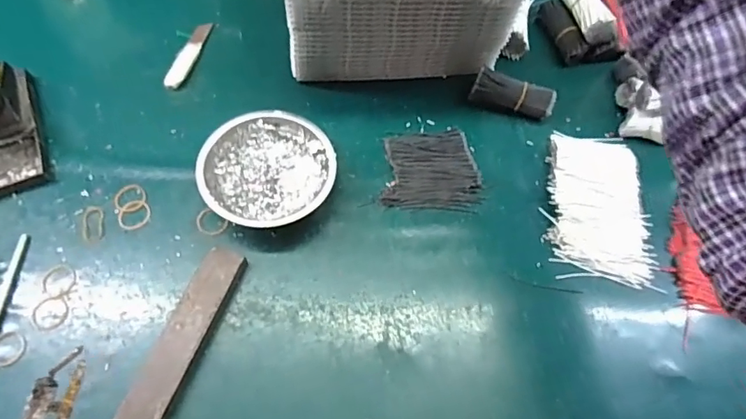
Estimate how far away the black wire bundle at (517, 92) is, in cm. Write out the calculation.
Edge pixels: (472, 84), (552, 110)
Real size ≈ 9.4 cm
Size in pixels = √((552 - 472)² + (110 - 84)²) = 84 px
Focal length ≈ 500 px
Depth = focal length · real size / size in pixels = 500 · 9.4 / 84 = 56.0 cm
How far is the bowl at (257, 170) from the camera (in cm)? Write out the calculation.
Edge pixels: (195, 170), (337, 170)
Real size ≈ 14.0 cm
Size in pixels = 337 - 195 = 142 px
Depth = focal length · real size / size in pixels = 500 · 14.0 / 142 = 49.3 cm
